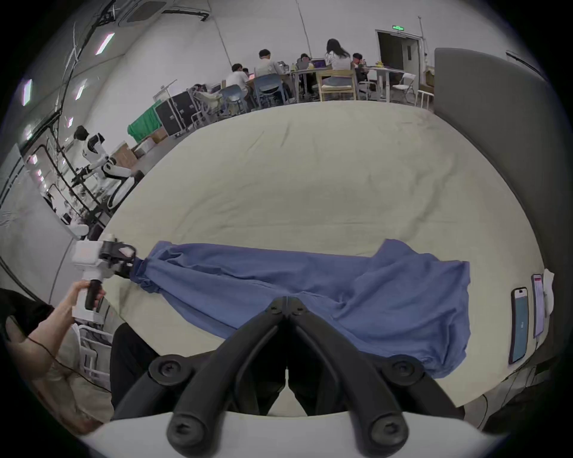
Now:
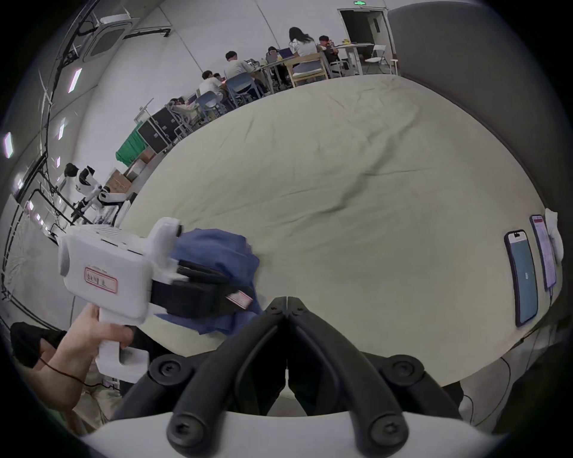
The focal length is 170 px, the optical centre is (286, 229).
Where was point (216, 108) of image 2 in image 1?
[238, 103]
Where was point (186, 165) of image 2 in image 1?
[209, 157]
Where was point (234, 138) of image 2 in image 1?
[268, 141]
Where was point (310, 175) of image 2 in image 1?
[363, 206]
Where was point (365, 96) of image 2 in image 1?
[405, 129]
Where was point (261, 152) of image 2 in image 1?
[304, 166]
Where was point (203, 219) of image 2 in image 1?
[235, 228]
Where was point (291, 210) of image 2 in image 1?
[346, 242]
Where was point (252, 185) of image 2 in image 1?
[298, 202]
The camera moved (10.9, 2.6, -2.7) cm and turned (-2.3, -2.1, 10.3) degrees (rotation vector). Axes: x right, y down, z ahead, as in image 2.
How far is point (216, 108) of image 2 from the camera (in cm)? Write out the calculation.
Match in image 1: (238, 103)
Lens distortion: too large to triangulate
Depth ≈ 279.2 cm
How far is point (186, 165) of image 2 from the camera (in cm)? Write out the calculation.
Match in image 1: (209, 157)
Lens distortion: too large to triangulate
Depth ≈ 71.4 cm
